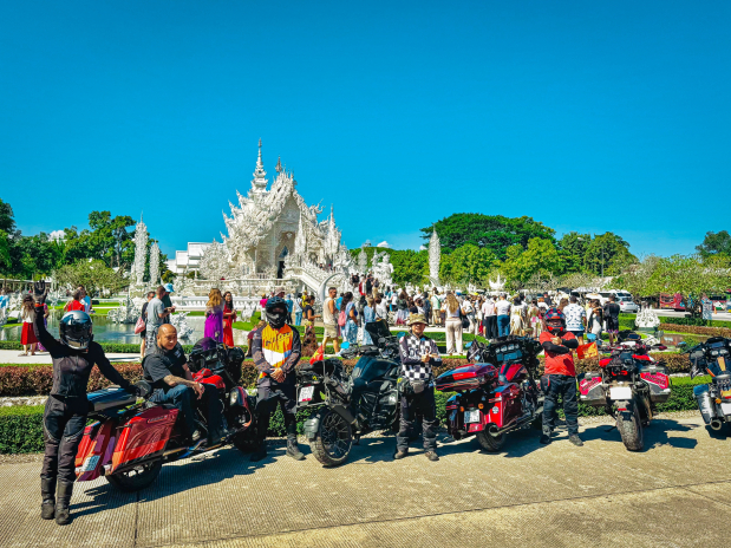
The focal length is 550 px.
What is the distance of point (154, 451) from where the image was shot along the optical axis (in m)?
4.94

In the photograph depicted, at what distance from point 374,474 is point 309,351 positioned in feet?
21.1

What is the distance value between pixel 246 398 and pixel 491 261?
6904 centimetres

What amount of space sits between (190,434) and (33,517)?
141cm

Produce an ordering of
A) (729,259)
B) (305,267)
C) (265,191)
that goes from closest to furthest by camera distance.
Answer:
(729,259) < (305,267) < (265,191)

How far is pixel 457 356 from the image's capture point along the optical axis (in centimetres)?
1184

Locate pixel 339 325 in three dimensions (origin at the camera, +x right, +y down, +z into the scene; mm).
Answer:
(-658, 1301, 13862)

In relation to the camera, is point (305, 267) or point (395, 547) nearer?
point (395, 547)

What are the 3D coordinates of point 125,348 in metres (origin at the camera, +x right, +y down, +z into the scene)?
(-6.23, 1.95, 14.26)

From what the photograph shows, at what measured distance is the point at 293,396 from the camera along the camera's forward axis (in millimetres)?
6206

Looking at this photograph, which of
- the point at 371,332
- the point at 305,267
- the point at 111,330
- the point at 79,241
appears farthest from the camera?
the point at 79,241

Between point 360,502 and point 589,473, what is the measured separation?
2472mm

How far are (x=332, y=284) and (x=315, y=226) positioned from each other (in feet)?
32.0

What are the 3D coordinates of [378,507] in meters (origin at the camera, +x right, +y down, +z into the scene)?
(0.11, 1.98, 4.65)

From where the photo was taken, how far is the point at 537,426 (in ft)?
24.7

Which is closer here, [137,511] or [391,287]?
[137,511]

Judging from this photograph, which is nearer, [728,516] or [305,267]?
[728,516]

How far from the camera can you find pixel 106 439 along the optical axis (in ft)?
15.2

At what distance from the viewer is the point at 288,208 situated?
48.2 metres

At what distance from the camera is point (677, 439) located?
694 centimetres

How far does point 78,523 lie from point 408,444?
339cm

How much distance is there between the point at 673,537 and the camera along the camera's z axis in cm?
403

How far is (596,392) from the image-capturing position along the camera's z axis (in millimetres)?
6589
